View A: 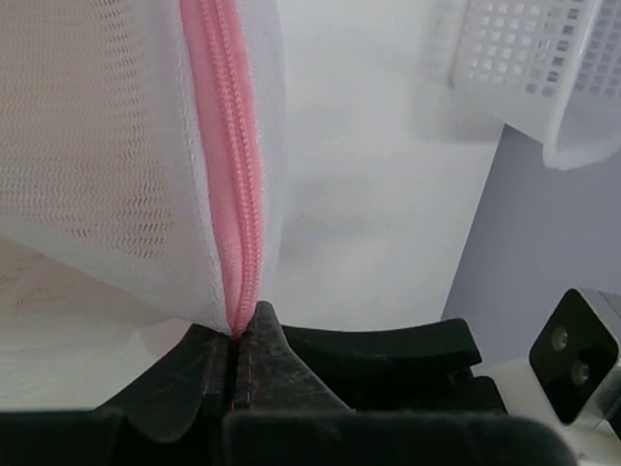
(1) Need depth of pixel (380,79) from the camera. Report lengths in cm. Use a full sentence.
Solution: Seen from the camera, pixel (380,79) lies at a depth of 40.7 cm.
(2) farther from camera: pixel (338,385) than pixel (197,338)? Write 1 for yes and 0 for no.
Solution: 1
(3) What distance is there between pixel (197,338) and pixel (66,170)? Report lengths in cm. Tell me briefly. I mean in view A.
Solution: The distance separating pixel (197,338) and pixel (66,170) is roughly 11.0 cm.
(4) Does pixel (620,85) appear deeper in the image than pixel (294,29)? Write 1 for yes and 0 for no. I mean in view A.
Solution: 1
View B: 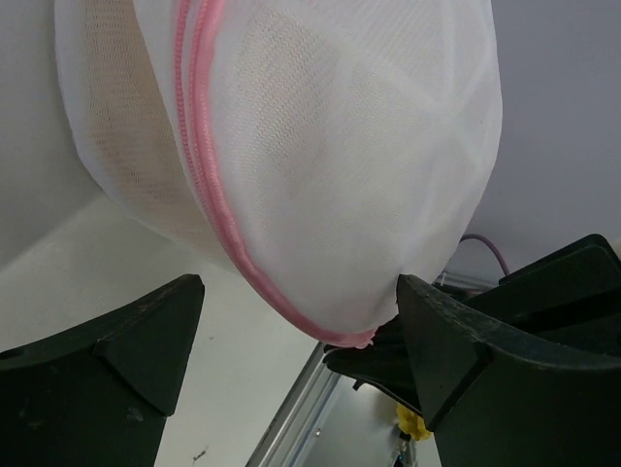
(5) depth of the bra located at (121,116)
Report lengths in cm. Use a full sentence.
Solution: The range from the camera to the bra located at (121,116) is 16.0 cm.
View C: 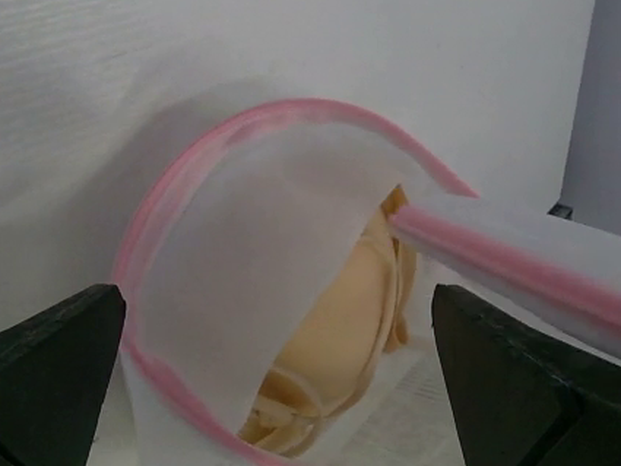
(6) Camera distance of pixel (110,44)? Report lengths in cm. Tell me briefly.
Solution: The range from the camera to pixel (110,44) is 18.3 cm.
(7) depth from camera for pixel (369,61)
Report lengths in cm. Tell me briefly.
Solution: Pixel (369,61) lies at roughly 29.9 cm from the camera.
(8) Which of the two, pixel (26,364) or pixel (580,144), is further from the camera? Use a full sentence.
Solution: Comparing pixel (580,144) and pixel (26,364), the more distant object is pixel (580,144).
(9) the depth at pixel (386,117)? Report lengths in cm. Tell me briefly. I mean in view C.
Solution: The depth of pixel (386,117) is 33.0 cm.
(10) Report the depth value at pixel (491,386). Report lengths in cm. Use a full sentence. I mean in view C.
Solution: As far as I can tell, pixel (491,386) is 10.6 cm from the camera.
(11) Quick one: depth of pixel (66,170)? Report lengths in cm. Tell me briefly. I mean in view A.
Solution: The camera is separated from pixel (66,170) by 18.9 cm.
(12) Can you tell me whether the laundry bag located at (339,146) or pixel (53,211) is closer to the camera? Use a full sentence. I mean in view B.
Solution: The laundry bag located at (339,146) and pixel (53,211) differ in depth, and the closer of them is the laundry bag located at (339,146).
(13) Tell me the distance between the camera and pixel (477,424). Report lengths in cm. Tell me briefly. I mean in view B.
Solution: The range from the camera to pixel (477,424) is 7.9 cm.
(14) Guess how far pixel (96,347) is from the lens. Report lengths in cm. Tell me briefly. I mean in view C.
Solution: The camera's distance to pixel (96,347) comes out to 13.0 cm.
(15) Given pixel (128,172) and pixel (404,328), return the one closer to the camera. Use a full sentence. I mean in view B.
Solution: From the camera's viewpoint, the closer of pixel (128,172) and pixel (404,328) is pixel (404,328).
